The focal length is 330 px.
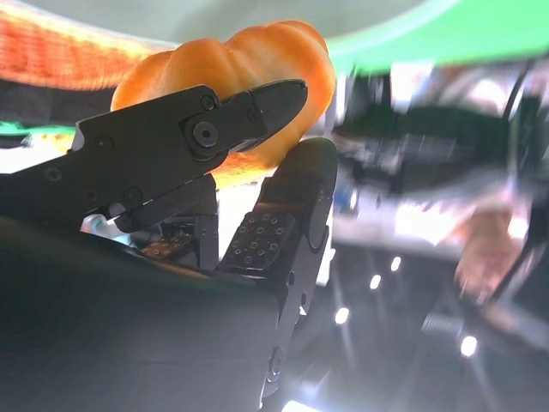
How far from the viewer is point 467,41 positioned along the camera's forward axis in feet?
1.395

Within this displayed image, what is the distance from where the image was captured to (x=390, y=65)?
0.520 meters

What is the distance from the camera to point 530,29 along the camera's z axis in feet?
1.262

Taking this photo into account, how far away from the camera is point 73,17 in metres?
0.185

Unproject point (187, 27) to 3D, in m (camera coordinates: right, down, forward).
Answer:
(-0.056, -0.110, 0.205)

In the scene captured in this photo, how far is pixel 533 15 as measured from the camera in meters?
0.349

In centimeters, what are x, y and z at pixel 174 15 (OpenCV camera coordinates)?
(-6.2, -11.4, 19.9)

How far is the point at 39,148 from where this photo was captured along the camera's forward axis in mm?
868

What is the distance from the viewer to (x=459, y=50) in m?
0.458

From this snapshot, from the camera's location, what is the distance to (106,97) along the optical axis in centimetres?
86.3

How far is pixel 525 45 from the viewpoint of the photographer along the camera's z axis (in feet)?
1.428
